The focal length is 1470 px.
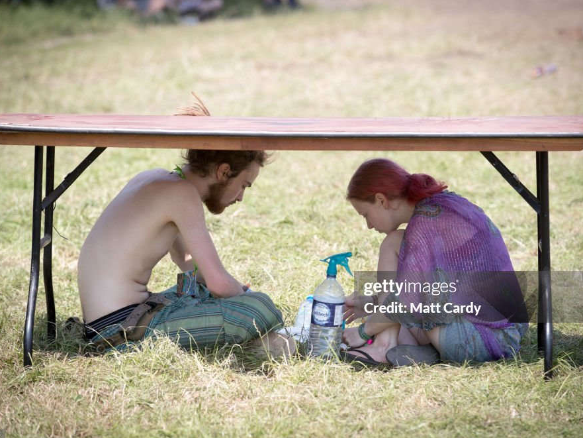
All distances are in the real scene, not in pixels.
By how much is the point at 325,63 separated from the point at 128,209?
44.2ft

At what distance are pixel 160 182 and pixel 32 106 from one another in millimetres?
9352

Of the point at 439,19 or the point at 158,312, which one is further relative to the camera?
the point at 439,19

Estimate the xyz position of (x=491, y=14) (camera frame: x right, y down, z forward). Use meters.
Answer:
(3.58, -3.65, 26.36)

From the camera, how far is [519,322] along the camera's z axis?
19.6 feet

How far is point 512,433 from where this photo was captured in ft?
15.4

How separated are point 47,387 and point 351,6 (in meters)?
24.4

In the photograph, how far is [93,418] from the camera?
4.95 meters

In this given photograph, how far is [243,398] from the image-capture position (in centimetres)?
524

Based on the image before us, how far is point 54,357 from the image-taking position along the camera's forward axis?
5.82 m

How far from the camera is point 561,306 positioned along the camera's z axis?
6917 mm

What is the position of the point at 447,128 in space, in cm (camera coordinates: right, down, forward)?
(54, -32, 512)

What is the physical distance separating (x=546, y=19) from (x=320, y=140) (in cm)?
2028

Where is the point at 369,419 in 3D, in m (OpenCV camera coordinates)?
(0.26, 0.66, 4.84)

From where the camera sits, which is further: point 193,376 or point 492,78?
point 492,78

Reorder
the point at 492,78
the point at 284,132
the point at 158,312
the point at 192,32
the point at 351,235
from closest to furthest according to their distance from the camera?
the point at 284,132, the point at 158,312, the point at 351,235, the point at 492,78, the point at 192,32

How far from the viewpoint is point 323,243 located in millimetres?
8500

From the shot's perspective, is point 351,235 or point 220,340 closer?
point 220,340

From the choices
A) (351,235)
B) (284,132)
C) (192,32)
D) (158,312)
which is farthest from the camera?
(192,32)

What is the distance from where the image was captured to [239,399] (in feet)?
17.1

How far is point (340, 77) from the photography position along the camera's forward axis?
17.5m

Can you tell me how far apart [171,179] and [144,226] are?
0.22 meters

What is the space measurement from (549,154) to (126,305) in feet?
21.5
